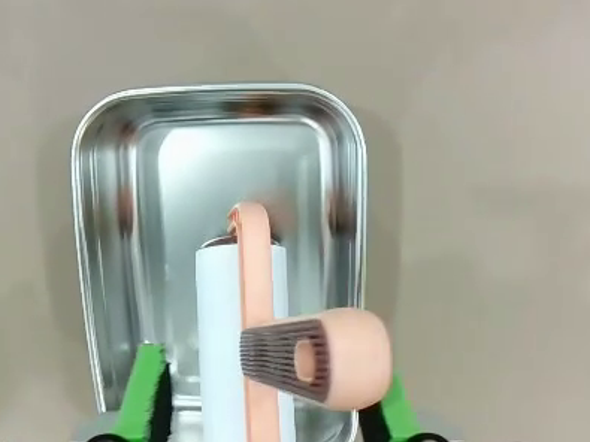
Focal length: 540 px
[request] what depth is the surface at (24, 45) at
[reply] Estimated at 27.0 cm.
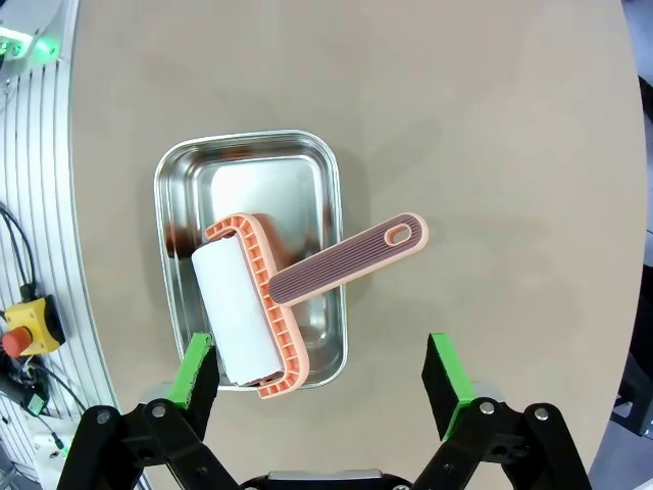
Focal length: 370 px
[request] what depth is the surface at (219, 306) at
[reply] Estimated at 26.5 cm.
